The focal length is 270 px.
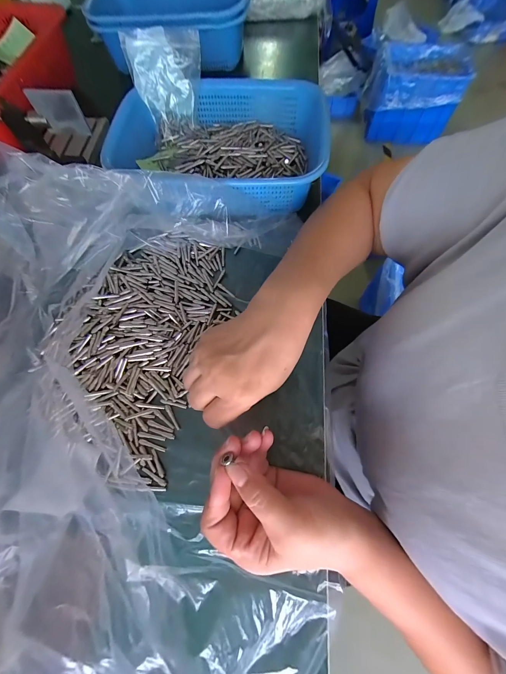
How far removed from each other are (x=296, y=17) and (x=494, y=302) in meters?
0.91

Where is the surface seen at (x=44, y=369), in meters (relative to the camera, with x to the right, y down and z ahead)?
(-0.227, 0.036, 0.298)

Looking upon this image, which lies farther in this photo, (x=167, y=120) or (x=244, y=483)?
(x=167, y=120)

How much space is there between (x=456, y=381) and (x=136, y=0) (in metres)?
1.17

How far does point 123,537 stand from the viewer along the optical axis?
232mm

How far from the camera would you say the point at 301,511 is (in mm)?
195

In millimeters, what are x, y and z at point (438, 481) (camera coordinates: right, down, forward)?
(123, 97, 181)

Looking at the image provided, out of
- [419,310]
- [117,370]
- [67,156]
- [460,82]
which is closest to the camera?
[419,310]

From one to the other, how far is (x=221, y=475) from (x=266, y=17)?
0.97 m

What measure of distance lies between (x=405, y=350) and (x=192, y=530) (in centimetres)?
25.1

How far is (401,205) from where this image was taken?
0.24 meters

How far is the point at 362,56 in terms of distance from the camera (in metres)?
1.76

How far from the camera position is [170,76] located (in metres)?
0.39

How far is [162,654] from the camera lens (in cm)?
16.8

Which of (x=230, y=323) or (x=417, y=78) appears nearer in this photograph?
(x=230, y=323)

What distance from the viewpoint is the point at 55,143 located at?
1.320 feet

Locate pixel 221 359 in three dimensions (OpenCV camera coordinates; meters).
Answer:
(-0.026, 0.018, 0.225)

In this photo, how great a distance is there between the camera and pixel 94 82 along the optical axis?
0.58 meters

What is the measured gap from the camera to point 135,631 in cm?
17.0

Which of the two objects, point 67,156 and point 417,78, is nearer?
point 67,156

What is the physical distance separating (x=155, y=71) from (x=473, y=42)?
7.933 feet

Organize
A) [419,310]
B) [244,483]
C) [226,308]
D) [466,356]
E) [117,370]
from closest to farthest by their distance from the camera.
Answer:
[466,356], [244,483], [419,310], [117,370], [226,308]

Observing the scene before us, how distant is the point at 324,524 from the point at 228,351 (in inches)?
5.70
